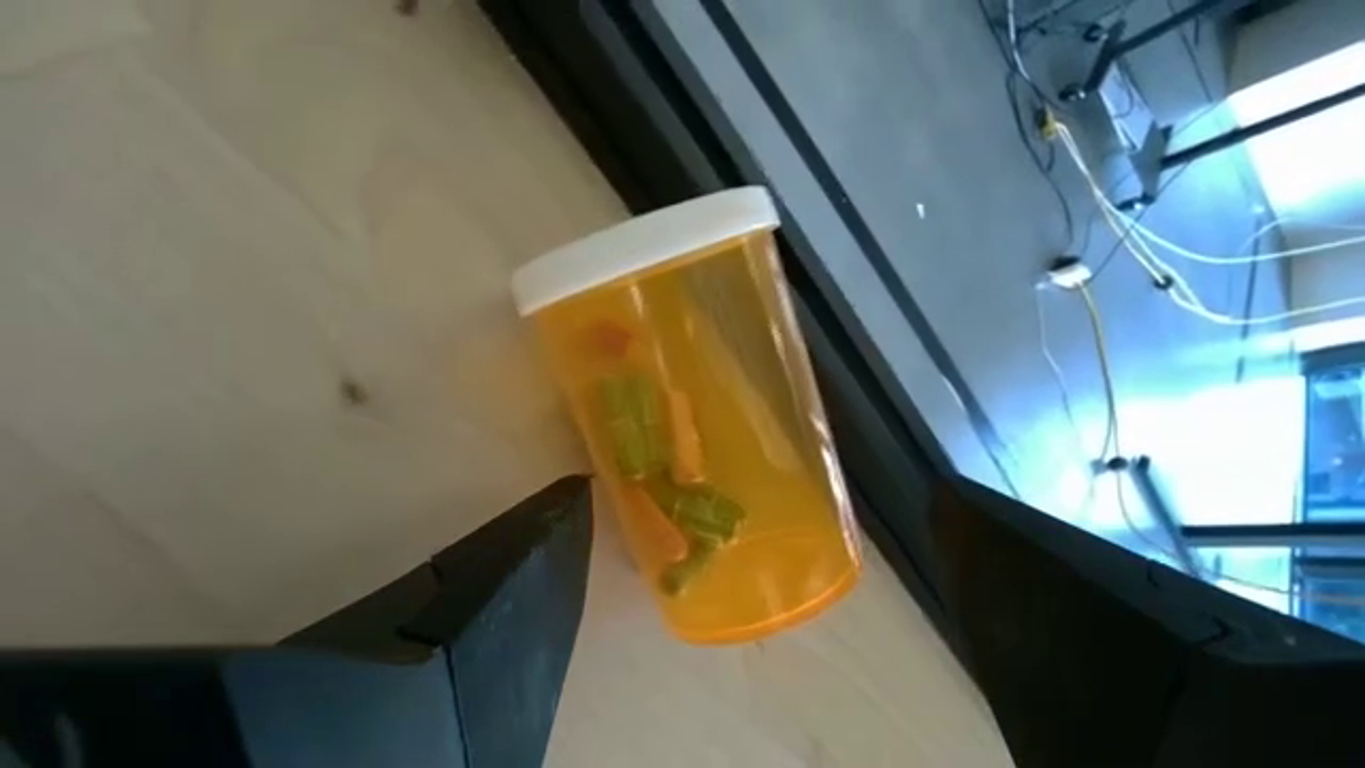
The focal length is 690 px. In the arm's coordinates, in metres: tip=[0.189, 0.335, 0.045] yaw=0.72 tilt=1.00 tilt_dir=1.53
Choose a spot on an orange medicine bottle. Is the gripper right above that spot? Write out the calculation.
Orange medicine bottle: at (694, 429)
Spot straight below the gripper: (735, 512)
Offset right in the image ≈ -0.008 m
Offset up in the image ≈ 0.012 m
Image right, in the arm's axes = (cos(yaw), sin(yaw)) = (cos(0.72), sin(0.72)) = (0.752, 0.659)
Image up, in the arm's axes = (-sin(yaw), cos(yaw)) = (-0.659, 0.752)
Move = offset right * image right + offset up * image up = -0.008 * (0.752, 0.659) + 0.012 * (-0.659, 0.752) = (-0.014, 0.004) m
New position = tip + move = (0.189, 0.335) + (-0.014, 0.004) = (0.175, 0.339) m
Distance to move = sqrt((-0.014)^2 + 0.004^2) = 0.015 m
Lined up (within 0.02 m)? 0.015 < 0.02, so yes
